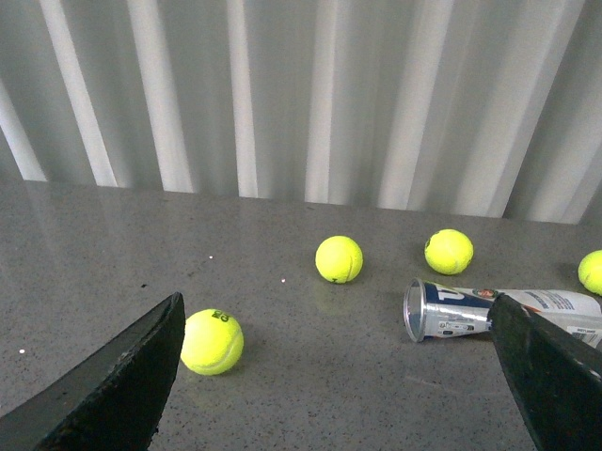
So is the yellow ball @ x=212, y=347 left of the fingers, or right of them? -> Left.
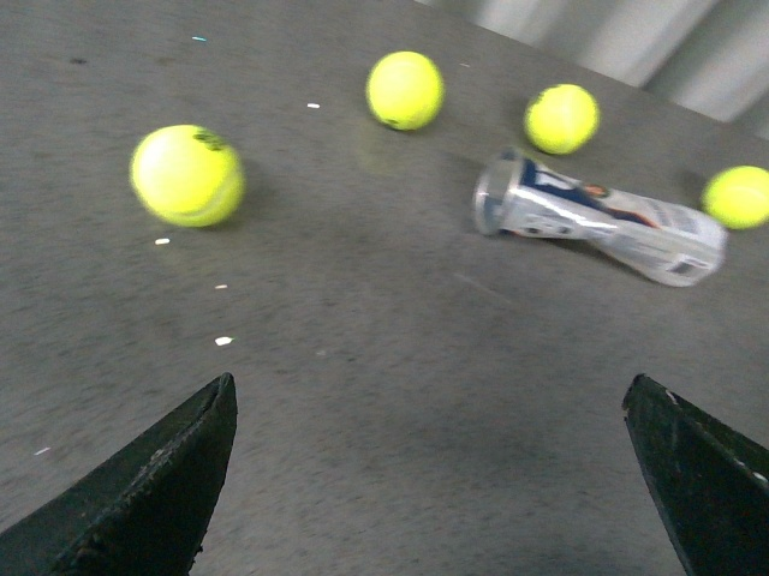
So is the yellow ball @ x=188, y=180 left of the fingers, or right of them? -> Left.
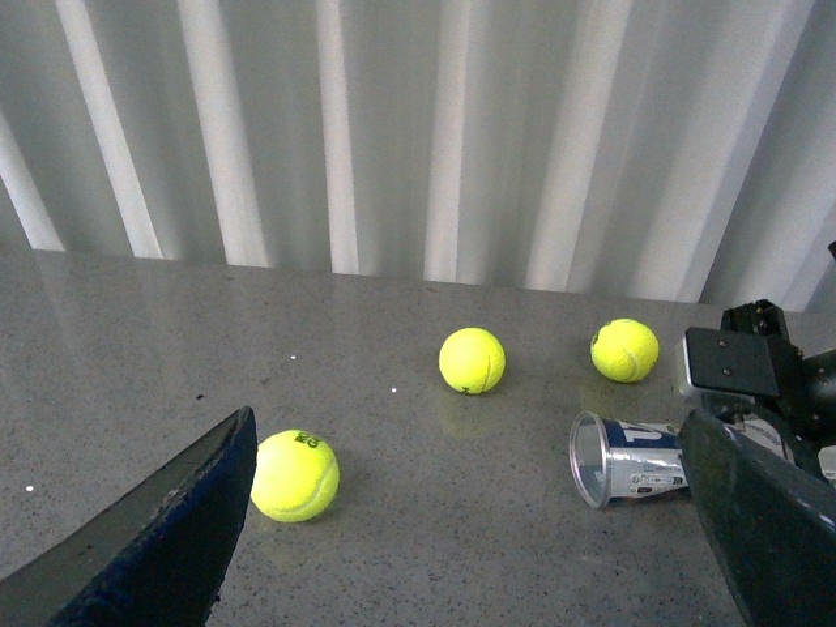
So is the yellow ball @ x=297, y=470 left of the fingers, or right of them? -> Left.
